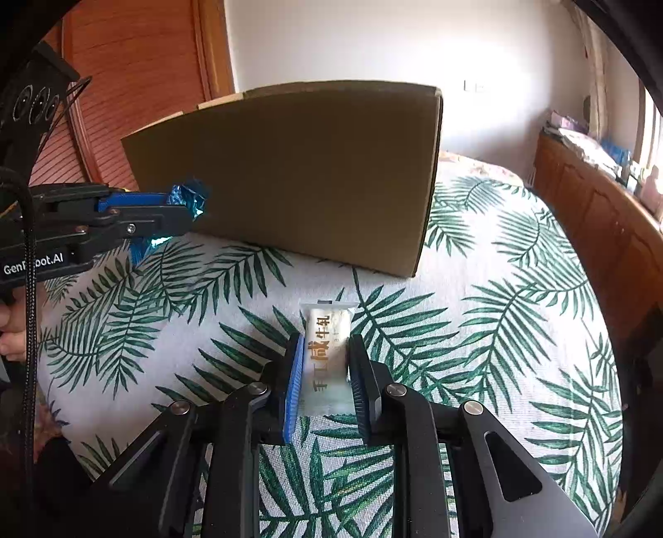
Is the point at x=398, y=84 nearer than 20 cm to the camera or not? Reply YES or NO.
NO

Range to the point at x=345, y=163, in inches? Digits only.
5.2

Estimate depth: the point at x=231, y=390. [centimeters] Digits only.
12.5

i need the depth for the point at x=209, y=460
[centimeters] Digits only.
9.4

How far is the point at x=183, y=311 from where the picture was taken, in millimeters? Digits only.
167

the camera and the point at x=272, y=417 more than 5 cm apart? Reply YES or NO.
YES

